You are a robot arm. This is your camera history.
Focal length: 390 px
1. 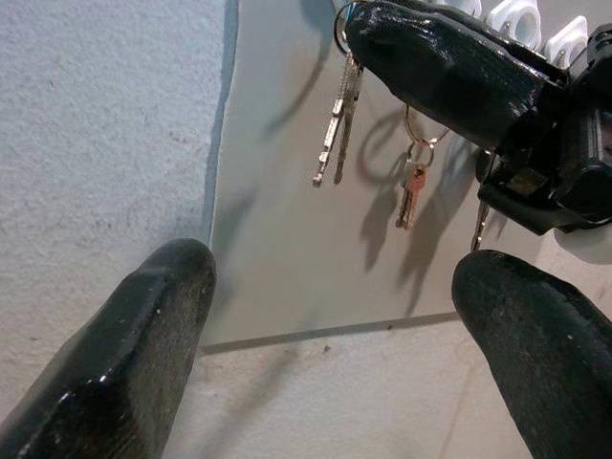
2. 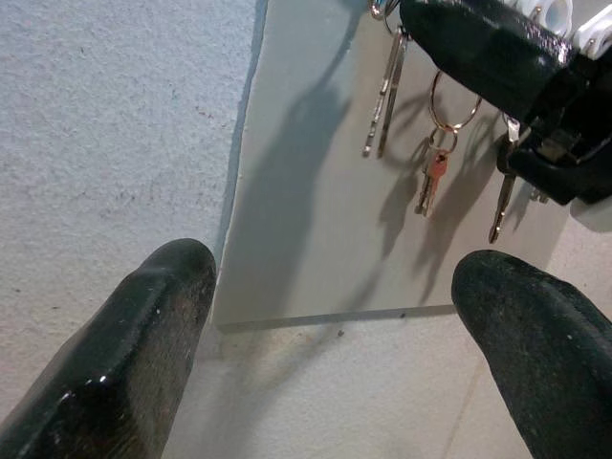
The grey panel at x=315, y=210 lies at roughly 22cm from the camera.
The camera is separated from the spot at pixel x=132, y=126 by 16cm.
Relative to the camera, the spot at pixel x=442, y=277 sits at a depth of 29cm.
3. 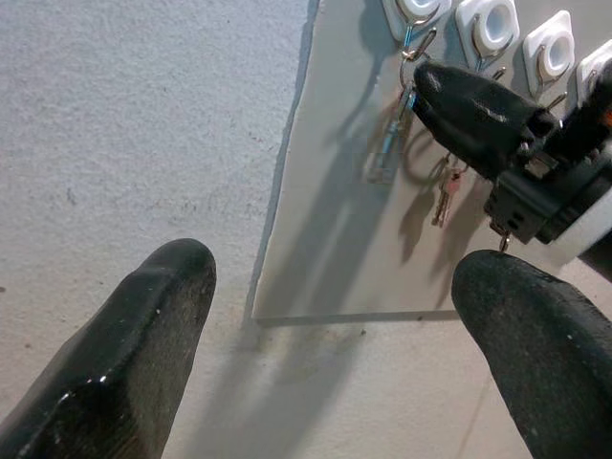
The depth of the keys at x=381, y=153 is 24cm.
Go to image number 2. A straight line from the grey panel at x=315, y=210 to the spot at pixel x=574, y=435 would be 17cm long.
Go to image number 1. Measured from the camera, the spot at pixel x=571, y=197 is 11cm away.
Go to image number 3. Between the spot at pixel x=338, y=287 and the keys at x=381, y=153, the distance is 9cm.
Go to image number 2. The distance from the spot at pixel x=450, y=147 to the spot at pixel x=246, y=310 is 16cm.
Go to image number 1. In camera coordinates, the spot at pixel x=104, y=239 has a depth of 18cm.
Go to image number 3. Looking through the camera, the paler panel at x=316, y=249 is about 25cm away.
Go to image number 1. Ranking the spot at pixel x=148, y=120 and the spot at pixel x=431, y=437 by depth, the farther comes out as the spot at pixel x=431, y=437.
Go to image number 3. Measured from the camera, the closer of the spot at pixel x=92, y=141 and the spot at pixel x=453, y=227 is the spot at pixel x=92, y=141.
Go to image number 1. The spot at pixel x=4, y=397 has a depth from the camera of 18cm.
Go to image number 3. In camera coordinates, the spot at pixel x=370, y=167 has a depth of 24cm.
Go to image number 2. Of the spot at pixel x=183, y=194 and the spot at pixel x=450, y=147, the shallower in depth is the spot at pixel x=183, y=194.
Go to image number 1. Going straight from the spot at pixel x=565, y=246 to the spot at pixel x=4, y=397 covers 25cm.
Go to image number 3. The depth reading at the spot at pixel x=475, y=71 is 24cm.
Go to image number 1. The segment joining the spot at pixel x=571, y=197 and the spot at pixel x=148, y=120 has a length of 16cm.
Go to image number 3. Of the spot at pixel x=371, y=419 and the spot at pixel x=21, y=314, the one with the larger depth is the spot at pixel x=371, y=419.
